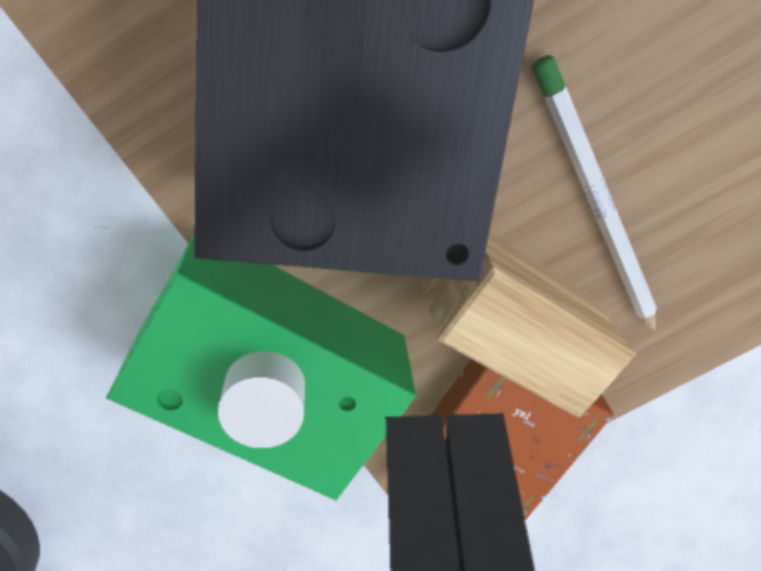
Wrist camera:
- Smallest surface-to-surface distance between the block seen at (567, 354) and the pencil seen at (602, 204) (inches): 0.6
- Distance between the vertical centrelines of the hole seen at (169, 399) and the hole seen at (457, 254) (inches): 4.8
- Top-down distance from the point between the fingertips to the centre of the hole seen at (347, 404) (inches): 3.3
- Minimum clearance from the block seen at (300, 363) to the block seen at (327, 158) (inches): 0.8
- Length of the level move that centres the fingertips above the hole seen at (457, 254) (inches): 0.9
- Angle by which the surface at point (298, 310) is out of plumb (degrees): 0
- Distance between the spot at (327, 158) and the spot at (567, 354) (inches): 4.8
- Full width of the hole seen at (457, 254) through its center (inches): 0.3
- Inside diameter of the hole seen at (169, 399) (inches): 0.4
